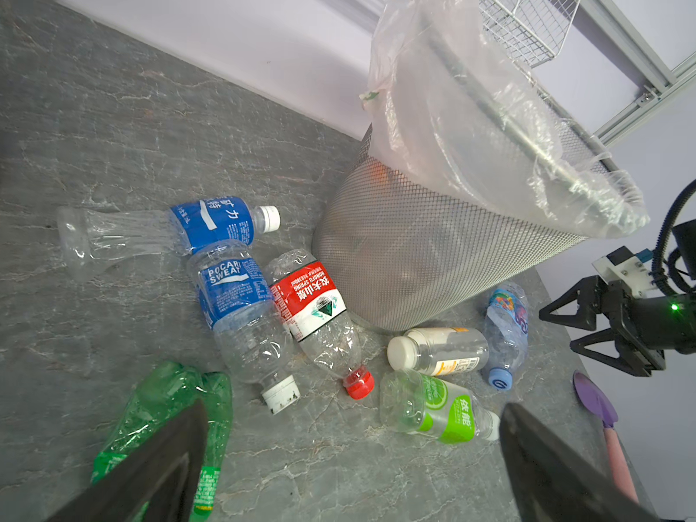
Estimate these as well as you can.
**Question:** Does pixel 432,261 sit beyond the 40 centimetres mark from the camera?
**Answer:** no

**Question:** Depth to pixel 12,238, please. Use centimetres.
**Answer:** roughly 26.0 centimetres

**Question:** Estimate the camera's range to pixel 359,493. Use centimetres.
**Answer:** roughly 29.8 centimetres

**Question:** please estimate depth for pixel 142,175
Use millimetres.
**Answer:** roughly 352 millimetres

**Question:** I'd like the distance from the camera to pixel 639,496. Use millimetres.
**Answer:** roughly 526 millimetres

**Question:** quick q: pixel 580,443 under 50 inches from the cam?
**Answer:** yes

